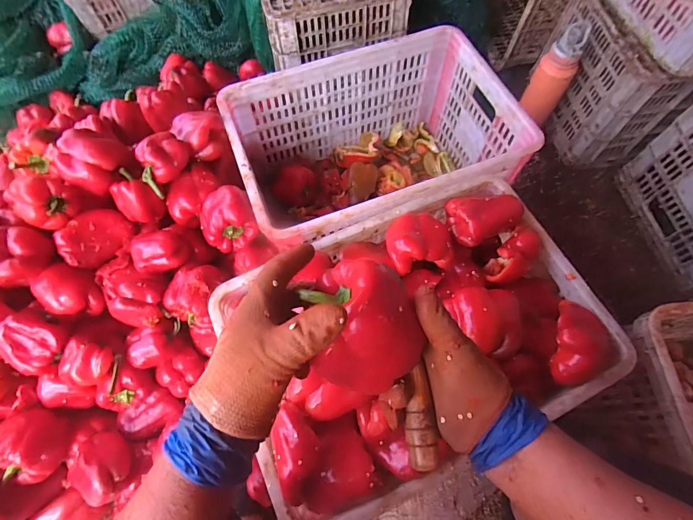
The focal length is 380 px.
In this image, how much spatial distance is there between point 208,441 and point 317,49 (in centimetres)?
91.6

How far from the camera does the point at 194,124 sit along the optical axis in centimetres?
68.4

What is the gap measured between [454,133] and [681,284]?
600 mm

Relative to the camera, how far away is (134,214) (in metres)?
0.65

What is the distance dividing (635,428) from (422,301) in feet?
1.72

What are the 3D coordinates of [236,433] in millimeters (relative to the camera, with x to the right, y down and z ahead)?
(-69, 110, 240)

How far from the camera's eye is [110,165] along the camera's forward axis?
619 mm

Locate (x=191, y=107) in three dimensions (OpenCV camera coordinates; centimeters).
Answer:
(-37.6, -37.0, 92.1)

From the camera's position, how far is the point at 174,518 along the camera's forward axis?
21.9cm

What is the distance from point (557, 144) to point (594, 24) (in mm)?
275

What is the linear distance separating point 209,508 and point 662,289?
3.304 feet

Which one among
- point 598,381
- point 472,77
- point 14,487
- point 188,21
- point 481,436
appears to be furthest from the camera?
point 188,21

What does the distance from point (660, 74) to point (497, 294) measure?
60.2 centimetres

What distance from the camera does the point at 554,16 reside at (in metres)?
0.98

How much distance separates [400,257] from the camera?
546 mm

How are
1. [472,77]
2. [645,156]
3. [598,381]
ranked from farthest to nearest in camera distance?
[645,156] > [472,77] > [598,381]

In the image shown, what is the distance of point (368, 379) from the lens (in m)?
0.30

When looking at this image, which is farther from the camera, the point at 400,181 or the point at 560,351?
the point at 400,181

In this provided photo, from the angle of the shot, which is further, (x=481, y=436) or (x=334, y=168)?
(x=334, y=168)

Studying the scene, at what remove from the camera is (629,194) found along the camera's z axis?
920 mm

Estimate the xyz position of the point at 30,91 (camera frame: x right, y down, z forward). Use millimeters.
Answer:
(-831, -444, 997)

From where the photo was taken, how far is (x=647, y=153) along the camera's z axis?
34.27 inches
